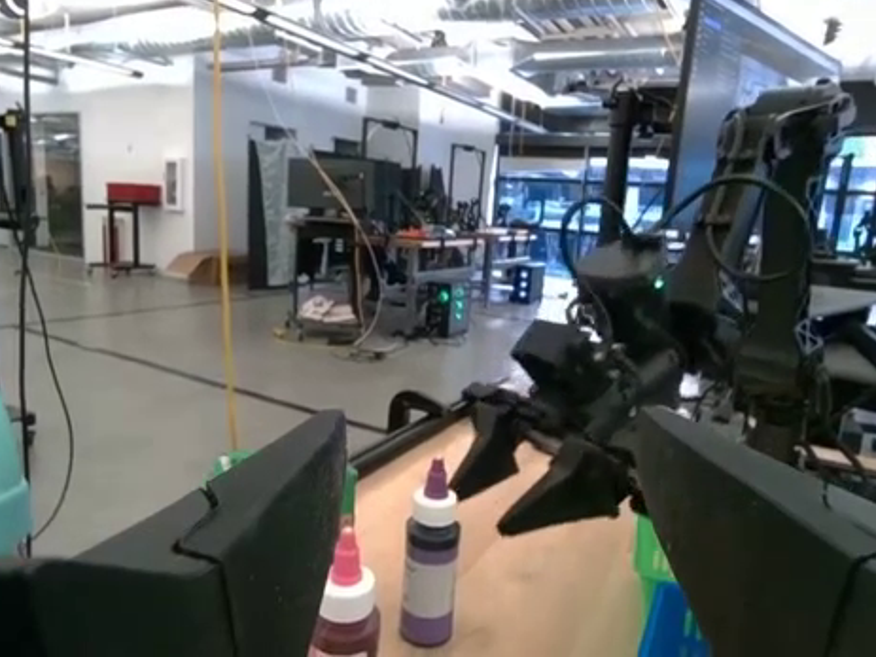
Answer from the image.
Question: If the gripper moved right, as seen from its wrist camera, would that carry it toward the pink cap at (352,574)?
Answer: No.

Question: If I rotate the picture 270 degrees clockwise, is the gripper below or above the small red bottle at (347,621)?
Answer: Above.

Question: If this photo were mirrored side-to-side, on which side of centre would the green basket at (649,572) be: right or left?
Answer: Left.

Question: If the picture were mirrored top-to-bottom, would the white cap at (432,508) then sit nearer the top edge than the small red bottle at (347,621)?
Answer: No.

